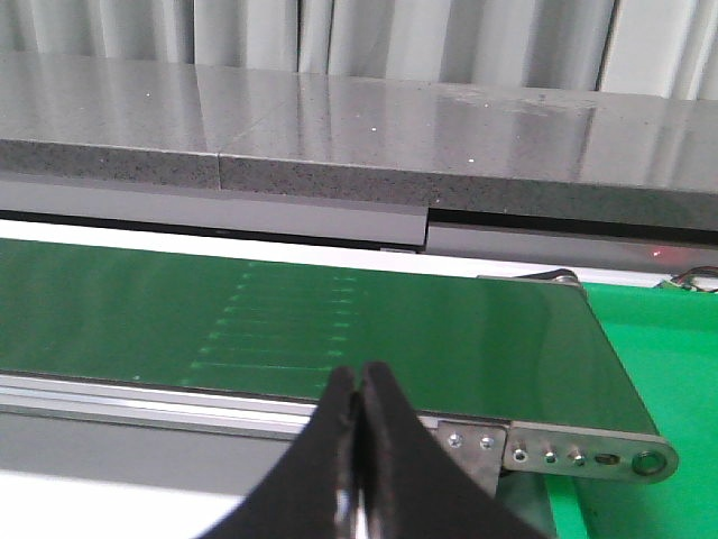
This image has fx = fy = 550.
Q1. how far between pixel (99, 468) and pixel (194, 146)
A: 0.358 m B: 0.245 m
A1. A: 0.358 m

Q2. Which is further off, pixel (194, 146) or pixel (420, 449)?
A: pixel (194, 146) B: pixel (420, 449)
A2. A: pixel (194, 146)

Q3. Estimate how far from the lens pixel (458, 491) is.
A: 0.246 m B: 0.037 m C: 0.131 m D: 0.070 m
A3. D: 0.070 m

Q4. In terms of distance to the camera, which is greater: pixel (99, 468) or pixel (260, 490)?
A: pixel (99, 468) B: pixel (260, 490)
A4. A: pixel (99, 468)

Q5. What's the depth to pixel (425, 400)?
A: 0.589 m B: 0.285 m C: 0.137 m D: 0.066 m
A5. B: 0.285 m

